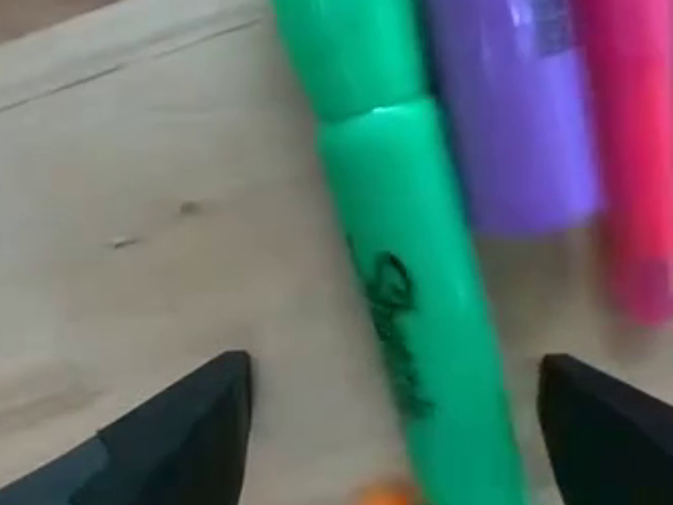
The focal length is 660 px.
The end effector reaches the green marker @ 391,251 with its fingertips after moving 0 inches left, 1 inch up and 1 inch back.
